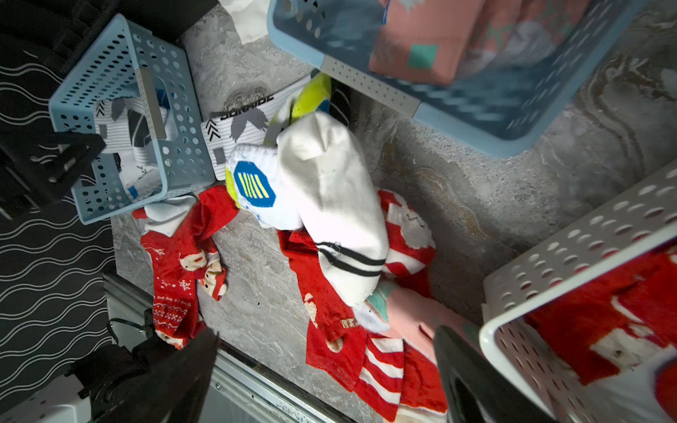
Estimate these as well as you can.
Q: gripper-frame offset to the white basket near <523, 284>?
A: Right 14.0 cm, then down 3.5 cm, then forward 6.8 cm
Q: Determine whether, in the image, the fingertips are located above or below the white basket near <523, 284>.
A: Below
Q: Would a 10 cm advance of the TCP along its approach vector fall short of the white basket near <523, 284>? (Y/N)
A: N
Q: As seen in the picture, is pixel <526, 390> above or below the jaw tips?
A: Below
